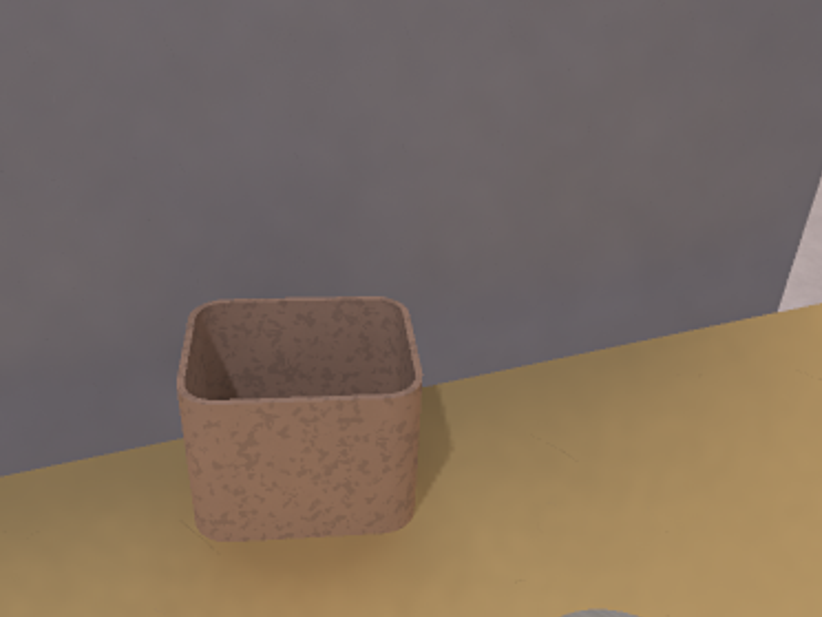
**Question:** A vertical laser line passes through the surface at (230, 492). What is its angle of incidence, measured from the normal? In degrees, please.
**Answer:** 90 degrees

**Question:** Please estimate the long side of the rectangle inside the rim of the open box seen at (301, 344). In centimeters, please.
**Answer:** 8.8 cm

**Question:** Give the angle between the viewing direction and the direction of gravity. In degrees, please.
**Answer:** 59 degrees

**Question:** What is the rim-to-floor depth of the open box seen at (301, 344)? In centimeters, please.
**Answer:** 6.8 cm

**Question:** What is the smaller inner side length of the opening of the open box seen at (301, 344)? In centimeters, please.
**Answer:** 7.1 cm

